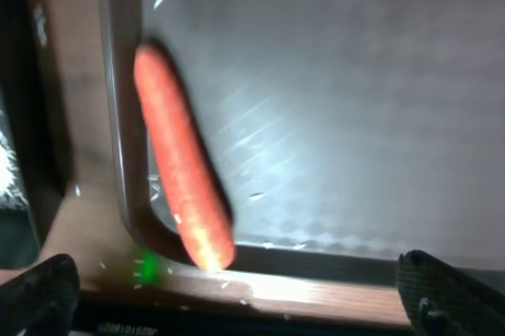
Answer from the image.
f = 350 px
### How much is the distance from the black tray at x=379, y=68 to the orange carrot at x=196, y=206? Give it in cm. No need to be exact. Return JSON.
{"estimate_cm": 12}

